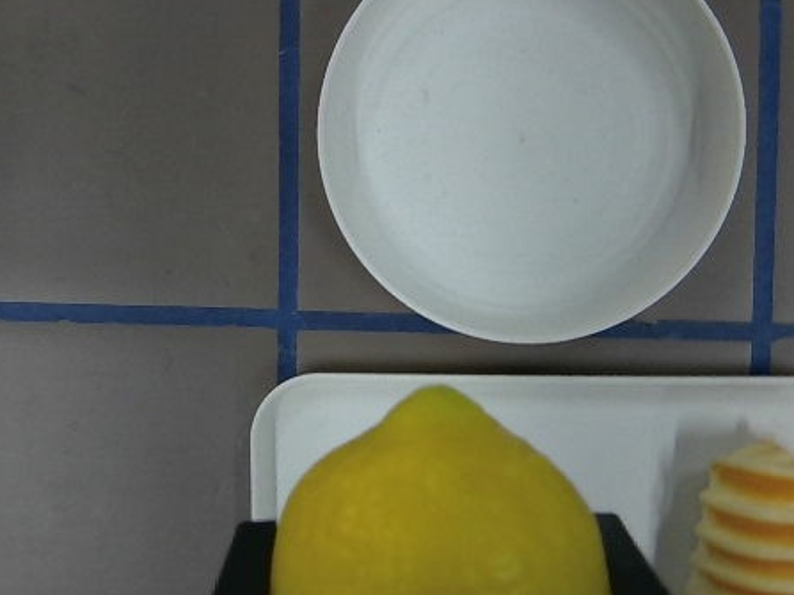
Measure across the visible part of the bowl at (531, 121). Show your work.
Real size ≈ 19.8 cm
Edges: (318, 129), (745, 129)
Apparent size = 745 − 318 = 427 px
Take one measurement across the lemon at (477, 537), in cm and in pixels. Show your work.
Real size ≈ 5.3 cm
Edges: (277, 537), (599, 537)
Apparent size = 599 − 277 = 322 px
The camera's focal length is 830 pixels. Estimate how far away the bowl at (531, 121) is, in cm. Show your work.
Distance = focal length × real size / apparent size = 830 × 19.8 / 427 = 38.5 cm
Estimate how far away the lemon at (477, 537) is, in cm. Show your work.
Distance = focal length × real size / apparent size = 830 × 5.3 / 322 = 13.7 cm
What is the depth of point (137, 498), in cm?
43.3
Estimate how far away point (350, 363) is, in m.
0.423
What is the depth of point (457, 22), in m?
0.402
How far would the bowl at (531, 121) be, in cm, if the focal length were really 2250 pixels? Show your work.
Distance = focal length × real size / apparent size = 2250 × 19.8 / 427 = 104.3 cm
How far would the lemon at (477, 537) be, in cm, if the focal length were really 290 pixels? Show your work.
Distance = focal length × real size / apparent size = 290 × 5.3 / 322 = 4.8 cm
